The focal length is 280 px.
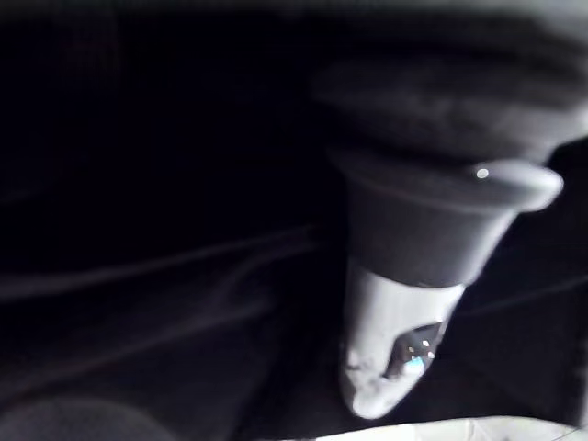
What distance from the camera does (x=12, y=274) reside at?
0.062 metres

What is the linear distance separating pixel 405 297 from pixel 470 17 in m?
0.051

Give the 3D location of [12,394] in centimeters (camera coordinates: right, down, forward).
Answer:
(-6.8, 3.9, 6.3)

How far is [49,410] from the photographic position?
67 millimetres

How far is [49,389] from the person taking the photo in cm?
6.6

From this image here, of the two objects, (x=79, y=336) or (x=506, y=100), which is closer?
(x=506, y=100)

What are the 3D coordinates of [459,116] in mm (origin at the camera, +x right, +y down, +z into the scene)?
(27, -19, 47)

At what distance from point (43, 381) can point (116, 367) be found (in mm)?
16

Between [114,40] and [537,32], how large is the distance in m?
0.086

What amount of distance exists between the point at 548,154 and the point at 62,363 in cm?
11.5

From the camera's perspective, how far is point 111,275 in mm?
68

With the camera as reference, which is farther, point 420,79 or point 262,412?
point 262,412

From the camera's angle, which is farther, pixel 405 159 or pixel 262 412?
pixel 262 412

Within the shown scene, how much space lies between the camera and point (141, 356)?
0.071 meters

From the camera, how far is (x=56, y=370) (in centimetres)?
6.6

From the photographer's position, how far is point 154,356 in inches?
2.84

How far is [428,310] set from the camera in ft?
0.215

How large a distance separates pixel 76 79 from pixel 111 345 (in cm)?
6.5

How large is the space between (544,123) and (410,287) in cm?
3.8

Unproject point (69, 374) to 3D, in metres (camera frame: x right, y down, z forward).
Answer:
(-0.057, 0.036, 0.068)

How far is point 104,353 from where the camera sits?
0.069 metres
